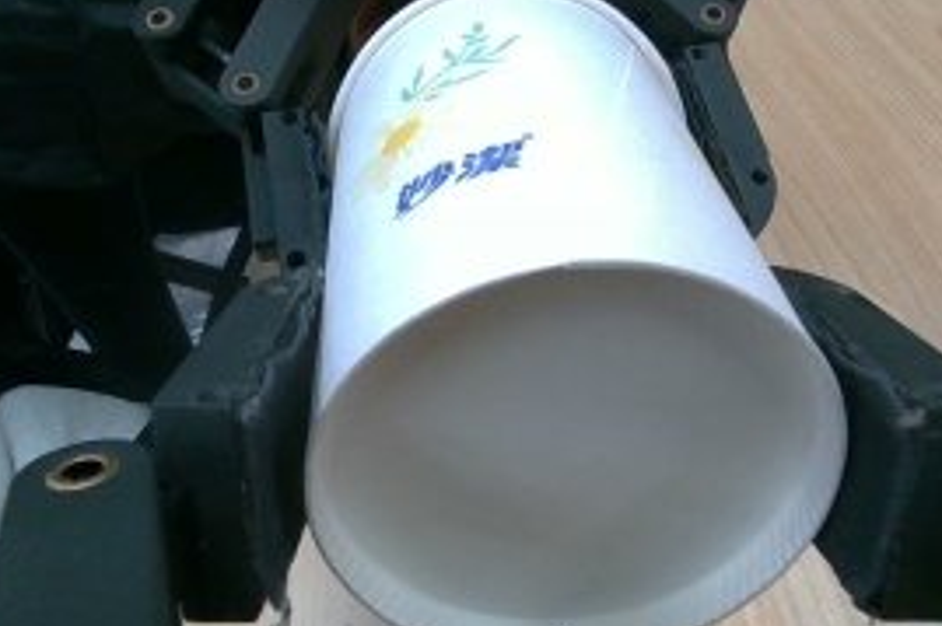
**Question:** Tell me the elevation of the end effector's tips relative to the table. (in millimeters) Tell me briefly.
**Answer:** To bring its tips level with the table, the hand must descend 128 millimetres.

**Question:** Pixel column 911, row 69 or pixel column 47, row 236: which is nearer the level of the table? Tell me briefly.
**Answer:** Of pixel column 911, row 69 and pixel column 47, row 236, pixel column 911, row 69 is lower.

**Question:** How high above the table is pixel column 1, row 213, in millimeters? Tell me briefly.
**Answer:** Relative to the table, the height of pixel column 1, row 213 is 51 millimetres.

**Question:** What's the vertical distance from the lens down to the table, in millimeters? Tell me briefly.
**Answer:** The lens's height over the table is 210 millimetres.

